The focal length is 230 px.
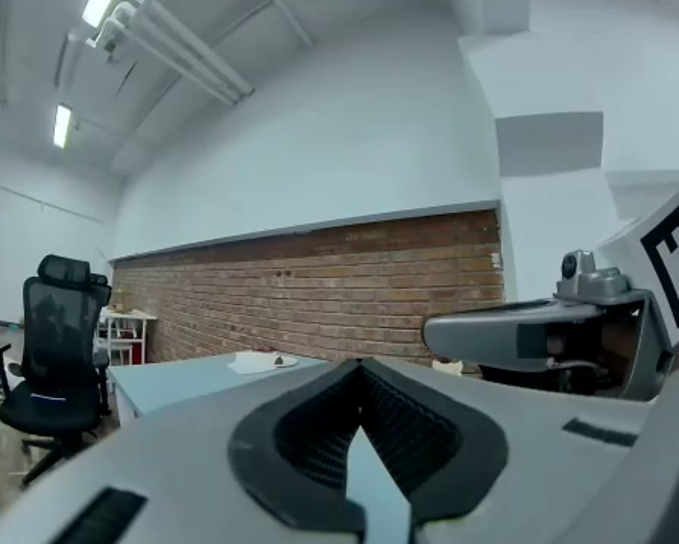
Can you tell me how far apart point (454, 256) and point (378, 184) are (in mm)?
455

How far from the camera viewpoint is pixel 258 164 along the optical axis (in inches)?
54.09

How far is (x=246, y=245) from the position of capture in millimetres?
1504

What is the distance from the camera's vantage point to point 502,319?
112 mm

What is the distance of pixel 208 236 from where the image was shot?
153.1 centimetres

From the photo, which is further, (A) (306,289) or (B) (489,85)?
(A) (306,289)

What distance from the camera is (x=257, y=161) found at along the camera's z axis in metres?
1.388

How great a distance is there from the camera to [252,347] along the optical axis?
1361 mm

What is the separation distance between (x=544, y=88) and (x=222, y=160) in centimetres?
203.0

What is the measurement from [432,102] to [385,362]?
121.5cm

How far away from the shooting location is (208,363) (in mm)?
903

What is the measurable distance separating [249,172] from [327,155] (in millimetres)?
620

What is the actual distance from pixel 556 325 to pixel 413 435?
9.5cm

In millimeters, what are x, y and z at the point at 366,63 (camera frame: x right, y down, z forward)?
(153, -1295, 1084)

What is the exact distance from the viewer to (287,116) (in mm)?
1325

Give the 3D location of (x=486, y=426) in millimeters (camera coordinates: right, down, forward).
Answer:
(38, 42, 49)

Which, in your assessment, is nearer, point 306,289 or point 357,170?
point 357,170

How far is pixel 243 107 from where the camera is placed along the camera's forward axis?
5.365 feet

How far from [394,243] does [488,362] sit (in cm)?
95.2

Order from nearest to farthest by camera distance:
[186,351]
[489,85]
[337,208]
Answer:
1. [489,85]
2. [337,208]
3. [186,351]

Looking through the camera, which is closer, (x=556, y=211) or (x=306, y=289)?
(x=556, y=211)

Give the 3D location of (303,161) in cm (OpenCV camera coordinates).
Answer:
(-21.1, -61.4, 119.0)

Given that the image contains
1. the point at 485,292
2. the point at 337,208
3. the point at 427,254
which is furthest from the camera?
the point at 337,208
